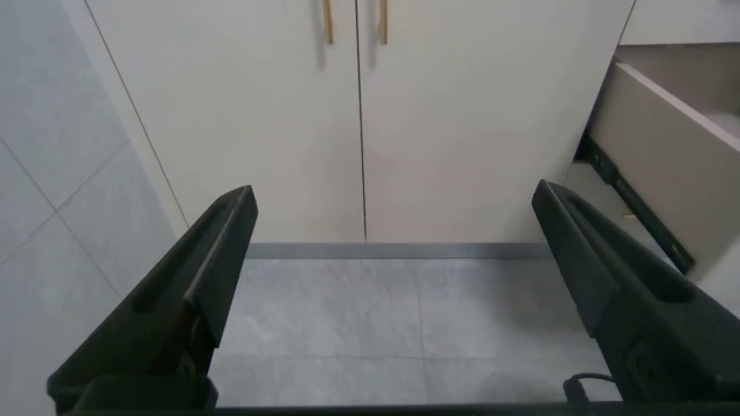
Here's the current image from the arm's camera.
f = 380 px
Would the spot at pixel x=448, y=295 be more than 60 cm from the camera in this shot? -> yep
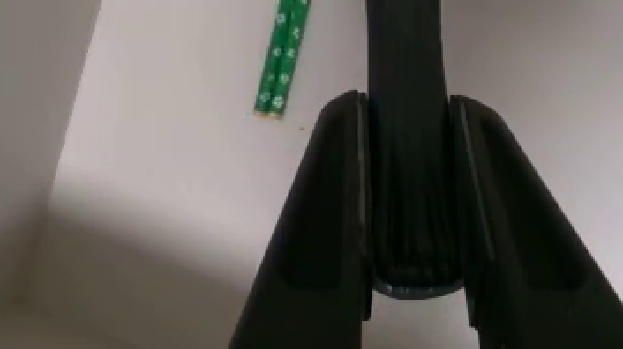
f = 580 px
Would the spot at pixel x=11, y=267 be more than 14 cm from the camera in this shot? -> yep
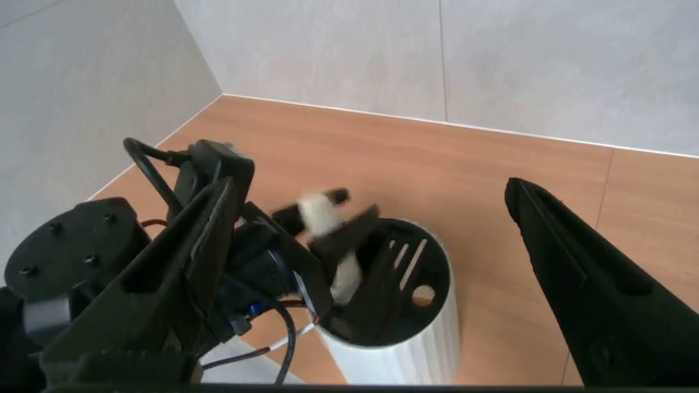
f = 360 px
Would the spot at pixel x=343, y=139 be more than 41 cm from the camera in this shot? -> yep
